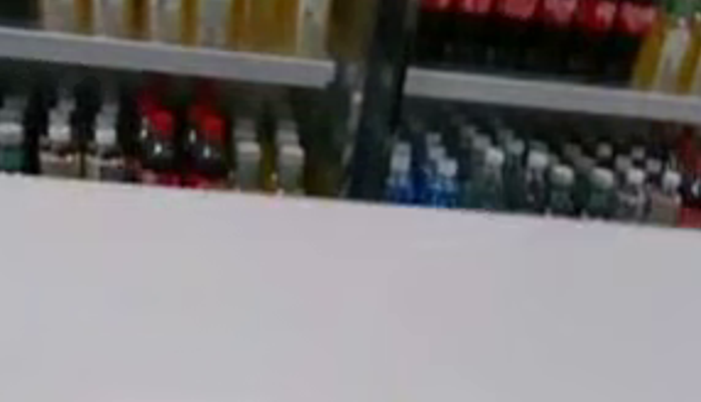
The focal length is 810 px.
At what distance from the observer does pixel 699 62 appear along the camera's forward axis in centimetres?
140.2

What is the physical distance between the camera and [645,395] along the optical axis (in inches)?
15.82

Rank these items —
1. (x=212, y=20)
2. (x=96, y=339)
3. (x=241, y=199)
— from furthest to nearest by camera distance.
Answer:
(x=212, y=20) → (x=241, y=199) → (x=96, y=339)

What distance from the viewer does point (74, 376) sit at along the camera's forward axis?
342 millimetres

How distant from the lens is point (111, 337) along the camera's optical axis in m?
0.374

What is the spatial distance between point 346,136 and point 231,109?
0.297 metres

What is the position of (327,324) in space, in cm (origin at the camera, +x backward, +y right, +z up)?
(-41.5, -1.2, -6.4)

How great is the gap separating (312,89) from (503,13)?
13.10 inches

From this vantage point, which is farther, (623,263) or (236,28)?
(236,28)

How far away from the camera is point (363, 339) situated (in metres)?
0.408

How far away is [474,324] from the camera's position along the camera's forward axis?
0.440 metres

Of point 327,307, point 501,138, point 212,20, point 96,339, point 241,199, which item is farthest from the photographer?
point 501,138

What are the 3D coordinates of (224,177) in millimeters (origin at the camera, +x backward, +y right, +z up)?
(-1290, -200, 34)

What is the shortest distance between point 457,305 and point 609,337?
0.087 m

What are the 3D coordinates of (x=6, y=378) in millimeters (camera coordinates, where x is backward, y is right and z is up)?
(-332, -145, -75)

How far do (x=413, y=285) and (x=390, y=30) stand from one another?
747 mm

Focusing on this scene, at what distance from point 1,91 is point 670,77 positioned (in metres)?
1.123

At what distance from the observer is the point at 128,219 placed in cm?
48.6

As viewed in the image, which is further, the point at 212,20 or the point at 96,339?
the point at 212,20

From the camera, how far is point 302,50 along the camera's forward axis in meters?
1.247

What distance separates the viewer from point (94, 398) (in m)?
0.330

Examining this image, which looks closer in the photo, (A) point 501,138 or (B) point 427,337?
(B) point 427,337

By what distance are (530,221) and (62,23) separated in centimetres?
83.1
